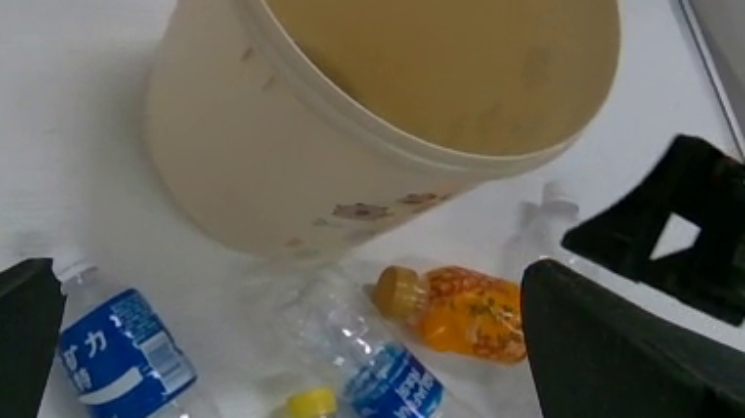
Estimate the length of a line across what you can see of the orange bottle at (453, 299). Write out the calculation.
True size ~ 6.0 cm
Edge pixels: (444, 349), (460, 269)
Size in the image = sqrt((460 - 444)**2 + (349 - 269)**2) = 82 px
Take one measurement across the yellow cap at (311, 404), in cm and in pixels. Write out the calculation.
True size ~ 3.1 cm
Edge pixels: (290, 412), (335, 397)
Size in the image = sqrt((335 - 290)**2 + (412 - 397)**2) = 47 px
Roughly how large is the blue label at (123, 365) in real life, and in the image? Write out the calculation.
True size ~ 6.6 cm
Edge pixels: (89, 315), (154, 410)
Size in the image = sqrt((154 - 89)**2 + (410 - 315)**2) = 115 px
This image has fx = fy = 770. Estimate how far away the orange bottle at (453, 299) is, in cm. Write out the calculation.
Distance = focal length * true size / size in the image = 770 * 6.0 / 82 = 56.3 cm
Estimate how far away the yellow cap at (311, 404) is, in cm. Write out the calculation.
Distance = focal length * true size / size in the image = 770 * 3.1 / 47 = 50.8 cm
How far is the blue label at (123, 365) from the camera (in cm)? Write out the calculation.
Distance = focal length * true size / size in the image = 770 * 6.6 / 115 = 44.2 cm
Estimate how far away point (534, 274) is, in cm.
14.1
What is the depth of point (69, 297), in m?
0.453
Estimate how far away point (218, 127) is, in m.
0.424
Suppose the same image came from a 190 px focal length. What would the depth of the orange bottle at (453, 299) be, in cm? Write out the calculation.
Distance = focal length * true size / size in the image = 190 * 6.0 / 82 = 13.9 cm
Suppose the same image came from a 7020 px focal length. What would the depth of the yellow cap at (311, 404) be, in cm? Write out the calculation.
Distance = focal length * true size / size in the image = 7020 * 3.1 / 47 = 463.0 cm
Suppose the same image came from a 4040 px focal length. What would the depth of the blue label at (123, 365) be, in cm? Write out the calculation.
Distance = focal length * true size / size in the image = 4040 * 6.6 / 115 = 231.9 cm
